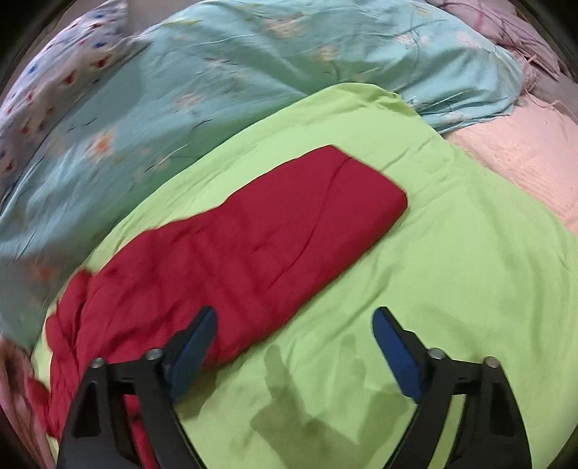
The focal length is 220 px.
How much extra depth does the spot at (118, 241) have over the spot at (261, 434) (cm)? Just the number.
20.0
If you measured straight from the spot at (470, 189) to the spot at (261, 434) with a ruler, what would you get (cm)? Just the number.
25.4
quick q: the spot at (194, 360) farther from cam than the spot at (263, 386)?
no
